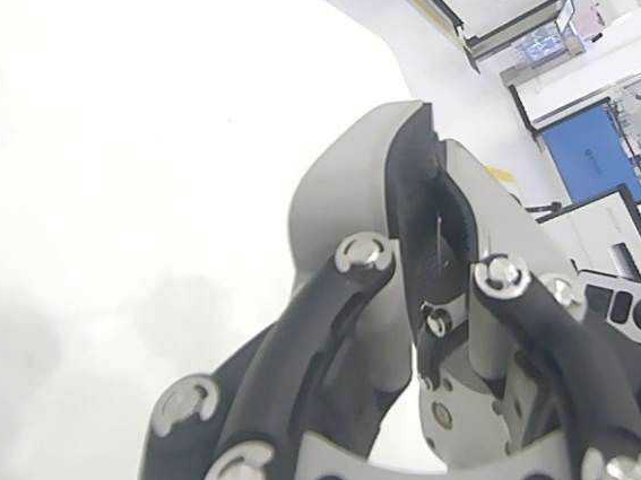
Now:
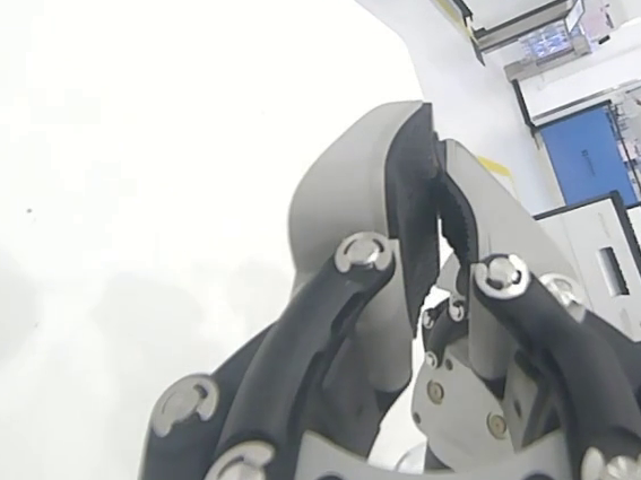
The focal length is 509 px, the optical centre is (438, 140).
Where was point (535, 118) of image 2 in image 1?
[535, 121]
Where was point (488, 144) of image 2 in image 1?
[490, 151]
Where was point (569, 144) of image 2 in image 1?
[571, 144]
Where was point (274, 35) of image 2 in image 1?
[246, 38]
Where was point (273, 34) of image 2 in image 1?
[244, 37]
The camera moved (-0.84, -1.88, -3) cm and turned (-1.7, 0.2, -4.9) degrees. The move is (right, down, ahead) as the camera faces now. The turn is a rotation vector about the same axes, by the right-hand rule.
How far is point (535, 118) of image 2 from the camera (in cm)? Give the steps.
In image 1: (535, 121)
Lens distortion: small
With the camera's turn undone = (535, 121) rotated by (1.7, -0.2, 4.9) degrees = (535, 114)
Shift in y = 114 - 118 = -4 px, too small to triangulate
Depth ≈ 398.8 cm
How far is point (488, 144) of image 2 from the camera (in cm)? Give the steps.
In image 1: (490, 151)
Lens distortion: small
With the camera's turn undone = (490, 151) rotated by (1.7, -0.2, 4.9) degrees = (488, 140)
Shift in y = 140 - 144 = -4 px, too small to triangulate
Depth ≈ 324.2 cm
